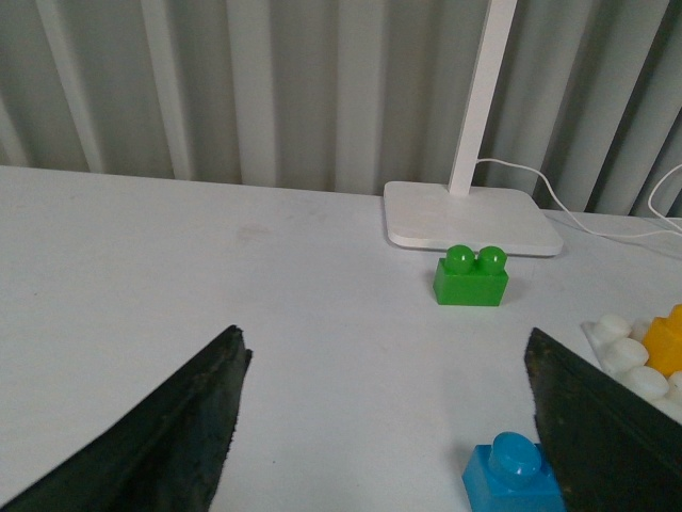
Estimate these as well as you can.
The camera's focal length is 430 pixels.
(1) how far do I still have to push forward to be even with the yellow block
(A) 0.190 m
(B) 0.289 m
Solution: A
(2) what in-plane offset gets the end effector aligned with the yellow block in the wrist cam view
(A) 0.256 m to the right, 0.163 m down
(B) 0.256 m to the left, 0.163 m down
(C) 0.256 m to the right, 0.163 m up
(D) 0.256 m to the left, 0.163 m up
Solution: A
